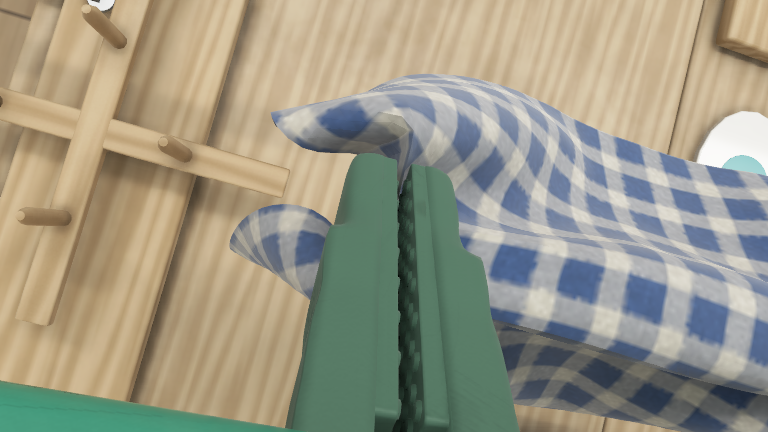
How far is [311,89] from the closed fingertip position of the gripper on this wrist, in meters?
0.35

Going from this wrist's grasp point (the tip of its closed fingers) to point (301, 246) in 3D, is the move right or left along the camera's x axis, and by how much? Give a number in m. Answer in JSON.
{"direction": "left", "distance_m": 0.025}

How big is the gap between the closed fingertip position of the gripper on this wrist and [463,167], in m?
0.02

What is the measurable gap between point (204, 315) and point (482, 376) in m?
0.42

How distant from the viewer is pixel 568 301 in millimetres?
143

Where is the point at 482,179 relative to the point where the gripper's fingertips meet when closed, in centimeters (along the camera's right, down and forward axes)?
(2.8, 0.4, 1.4)

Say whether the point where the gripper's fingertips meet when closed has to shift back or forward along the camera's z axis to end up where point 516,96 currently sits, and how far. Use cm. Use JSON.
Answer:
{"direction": "forward", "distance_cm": 4.9}

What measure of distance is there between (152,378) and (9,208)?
7.13 inches

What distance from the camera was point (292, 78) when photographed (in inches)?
18.64

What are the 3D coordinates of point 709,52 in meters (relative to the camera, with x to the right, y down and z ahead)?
(0.333, -0.167, 0.532)

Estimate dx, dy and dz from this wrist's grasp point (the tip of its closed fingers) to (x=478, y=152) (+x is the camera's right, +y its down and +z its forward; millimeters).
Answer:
(25, -3, 4)

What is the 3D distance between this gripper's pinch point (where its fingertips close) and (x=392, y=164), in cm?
2.5

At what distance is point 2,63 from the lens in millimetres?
1237

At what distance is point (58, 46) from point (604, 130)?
49.7 centimetres

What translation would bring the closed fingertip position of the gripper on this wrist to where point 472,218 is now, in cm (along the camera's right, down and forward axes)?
(2.4, 1.6, 0.8)

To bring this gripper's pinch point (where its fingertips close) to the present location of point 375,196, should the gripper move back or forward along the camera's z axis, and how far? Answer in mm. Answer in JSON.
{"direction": "back", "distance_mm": 39}

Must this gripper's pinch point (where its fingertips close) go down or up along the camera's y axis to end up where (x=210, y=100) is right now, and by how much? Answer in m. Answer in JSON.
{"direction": "up", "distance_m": 0.084}

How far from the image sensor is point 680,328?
0.481 ft

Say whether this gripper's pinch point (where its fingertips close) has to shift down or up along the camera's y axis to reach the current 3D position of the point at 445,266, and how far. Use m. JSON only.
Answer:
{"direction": "down", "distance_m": 0.024}

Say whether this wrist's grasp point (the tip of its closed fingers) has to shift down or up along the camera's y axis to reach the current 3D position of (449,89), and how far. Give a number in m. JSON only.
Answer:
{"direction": "up", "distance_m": 0.023}
